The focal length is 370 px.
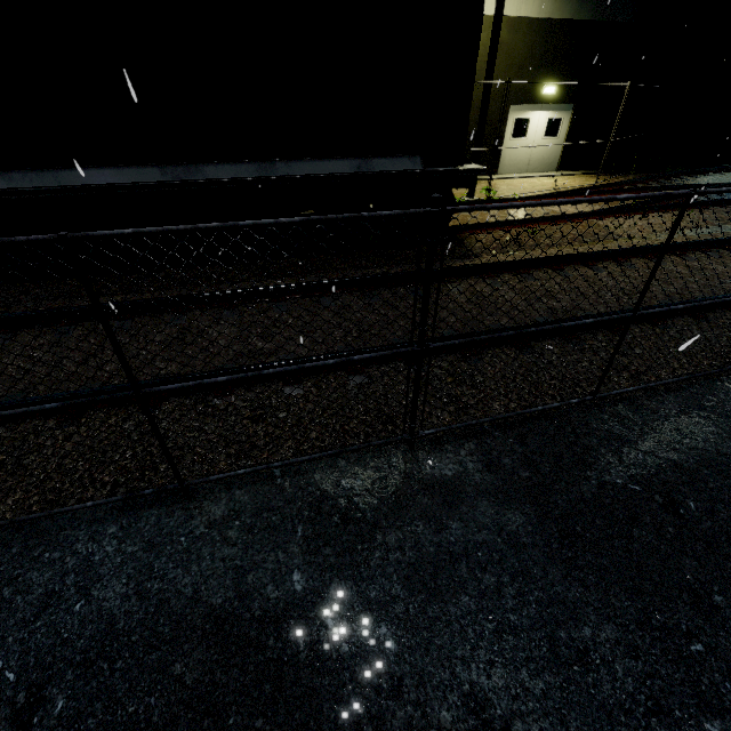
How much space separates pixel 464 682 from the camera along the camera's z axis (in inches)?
89.2

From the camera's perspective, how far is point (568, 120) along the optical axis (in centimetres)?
1537

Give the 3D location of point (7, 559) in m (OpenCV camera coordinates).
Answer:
(-2.63, 1.42, 2.69)

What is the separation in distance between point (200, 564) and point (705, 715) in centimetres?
336

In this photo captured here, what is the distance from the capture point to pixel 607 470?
3.31m

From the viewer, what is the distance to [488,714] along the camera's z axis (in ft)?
7.17

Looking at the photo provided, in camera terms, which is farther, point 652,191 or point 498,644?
point 652,191

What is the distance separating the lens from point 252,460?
3.15 metres

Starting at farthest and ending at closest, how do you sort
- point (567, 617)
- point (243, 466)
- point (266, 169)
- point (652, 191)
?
1. point (652, 191)
2. point (266, 169)
3. point (243, 466)
4. point (567, 617)

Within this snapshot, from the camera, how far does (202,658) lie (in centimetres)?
225

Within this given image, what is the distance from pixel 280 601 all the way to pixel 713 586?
10.4 ft

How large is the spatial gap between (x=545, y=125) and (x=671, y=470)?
664 inches

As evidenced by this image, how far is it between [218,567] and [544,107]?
747 inches

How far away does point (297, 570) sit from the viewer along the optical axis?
261cm

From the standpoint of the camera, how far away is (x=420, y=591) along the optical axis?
254cm

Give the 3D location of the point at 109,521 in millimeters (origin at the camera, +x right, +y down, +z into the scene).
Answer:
(-2049, 1246, 2920)

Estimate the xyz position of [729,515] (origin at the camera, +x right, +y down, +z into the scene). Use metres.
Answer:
(3.02, 1.25, 3.04)

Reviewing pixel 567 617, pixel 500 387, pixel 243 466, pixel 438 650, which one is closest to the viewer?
pixel 438 650

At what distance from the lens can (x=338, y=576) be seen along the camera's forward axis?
2576 mm

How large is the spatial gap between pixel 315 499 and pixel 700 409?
165 inches

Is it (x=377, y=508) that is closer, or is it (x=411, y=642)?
(x=411, y=642)

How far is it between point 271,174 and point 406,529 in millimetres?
6190

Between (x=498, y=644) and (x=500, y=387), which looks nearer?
(x=498, y=644)
